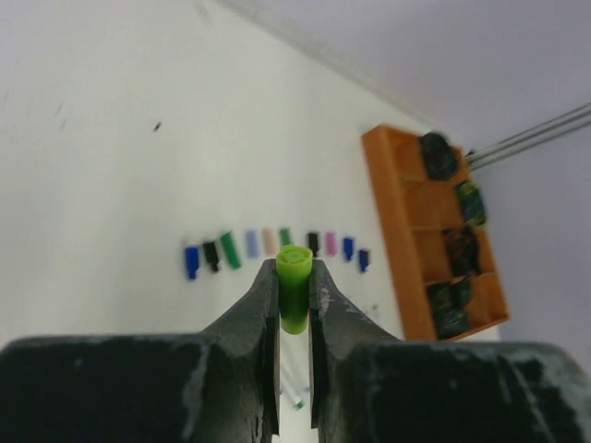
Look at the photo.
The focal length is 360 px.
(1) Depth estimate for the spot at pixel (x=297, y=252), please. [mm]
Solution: 130 millimeters
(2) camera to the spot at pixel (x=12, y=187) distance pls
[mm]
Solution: 287 millimeters
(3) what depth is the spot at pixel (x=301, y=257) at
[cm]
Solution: 12.7 centimeters
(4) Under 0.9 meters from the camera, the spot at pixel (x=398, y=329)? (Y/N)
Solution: Y
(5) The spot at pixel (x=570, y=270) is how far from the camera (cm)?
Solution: 69.5 centimeters
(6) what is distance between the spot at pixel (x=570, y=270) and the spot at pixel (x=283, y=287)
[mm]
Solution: 781 millimeters
